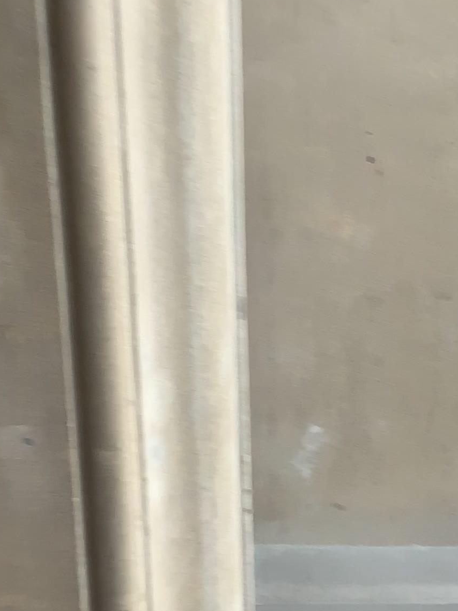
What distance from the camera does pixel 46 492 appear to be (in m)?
1.01

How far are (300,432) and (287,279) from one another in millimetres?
250

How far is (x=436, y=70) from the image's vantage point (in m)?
1.26

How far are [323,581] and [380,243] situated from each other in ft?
1.85

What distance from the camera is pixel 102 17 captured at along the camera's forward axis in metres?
0.92

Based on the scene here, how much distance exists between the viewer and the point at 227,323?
3.79 ft

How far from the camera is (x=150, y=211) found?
42.1 inches

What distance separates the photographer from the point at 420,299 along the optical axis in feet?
4.35

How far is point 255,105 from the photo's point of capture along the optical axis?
1.27 m

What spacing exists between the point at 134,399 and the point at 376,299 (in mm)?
457

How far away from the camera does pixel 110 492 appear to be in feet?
3.33

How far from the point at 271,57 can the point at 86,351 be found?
0.54m

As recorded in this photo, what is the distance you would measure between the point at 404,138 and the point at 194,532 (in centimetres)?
64

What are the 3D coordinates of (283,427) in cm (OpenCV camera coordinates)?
(9, 20, 138)

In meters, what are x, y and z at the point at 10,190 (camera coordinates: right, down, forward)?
(-0.24, -0.13, 0.94)

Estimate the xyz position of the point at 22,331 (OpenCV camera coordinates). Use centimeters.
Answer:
(-24, 3, 97)

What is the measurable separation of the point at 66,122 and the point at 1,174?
91 millimetres

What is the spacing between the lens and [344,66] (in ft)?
4.12
